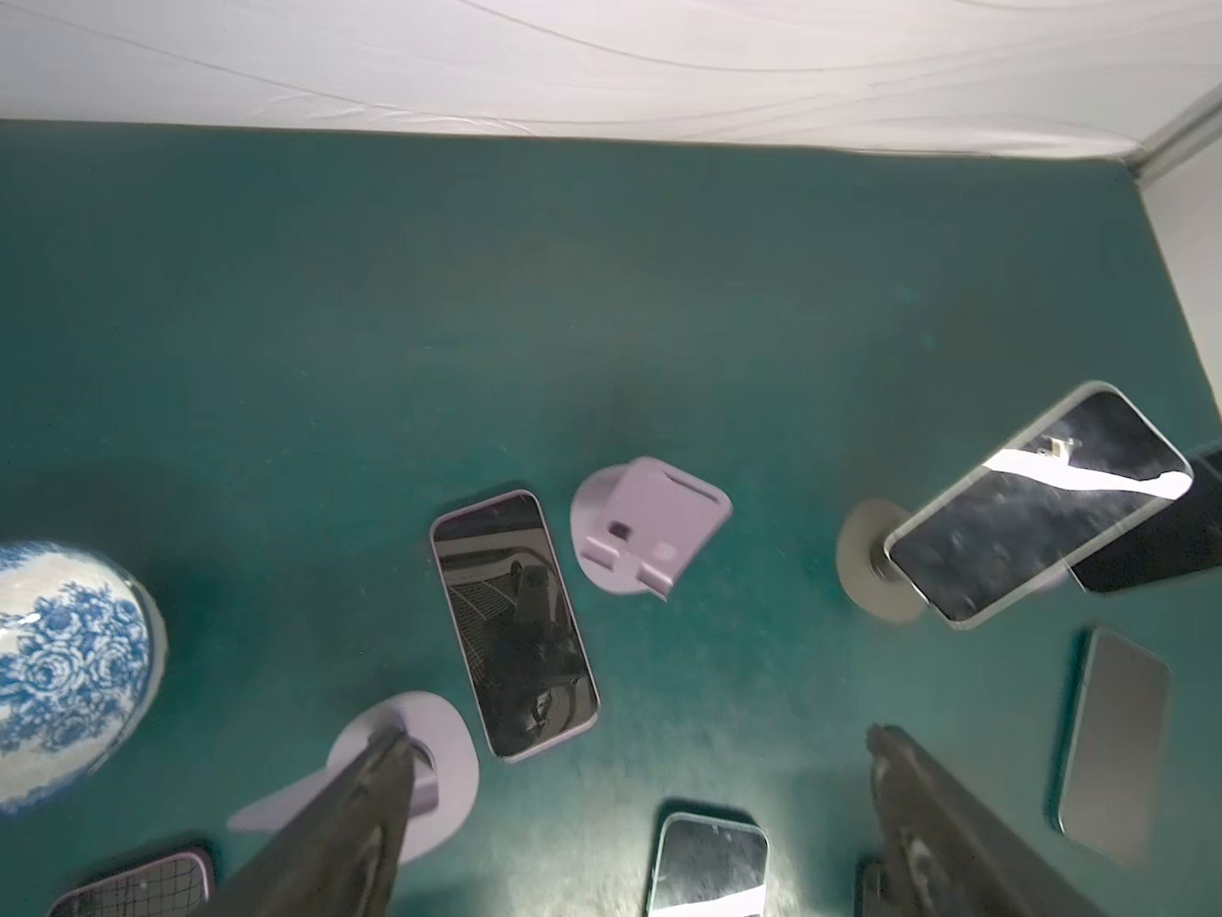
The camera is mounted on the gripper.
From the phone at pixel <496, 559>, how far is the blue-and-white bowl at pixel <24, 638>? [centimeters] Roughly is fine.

approx. 25 centimeters

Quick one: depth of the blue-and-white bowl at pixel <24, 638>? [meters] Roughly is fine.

approx. 0.29 meters

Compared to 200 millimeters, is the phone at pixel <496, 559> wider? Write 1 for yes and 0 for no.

0

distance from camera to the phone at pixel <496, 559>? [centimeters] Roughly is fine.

approx. 35 centimeters

